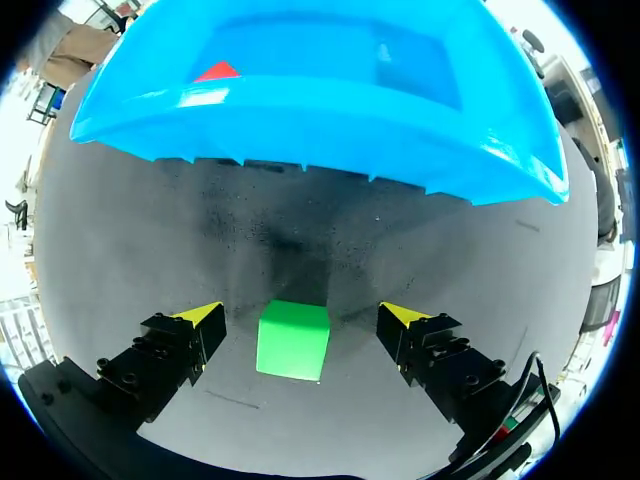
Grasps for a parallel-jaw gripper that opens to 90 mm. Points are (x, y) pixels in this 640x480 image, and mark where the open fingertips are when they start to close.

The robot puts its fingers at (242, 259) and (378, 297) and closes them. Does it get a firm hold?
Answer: No

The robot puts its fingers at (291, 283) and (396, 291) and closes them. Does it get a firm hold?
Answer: No

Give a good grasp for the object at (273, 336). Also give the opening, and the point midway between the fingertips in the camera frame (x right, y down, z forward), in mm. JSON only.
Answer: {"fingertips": [[246, 324], [345, 338]], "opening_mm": 53, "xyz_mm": [-7, 51, 100]}

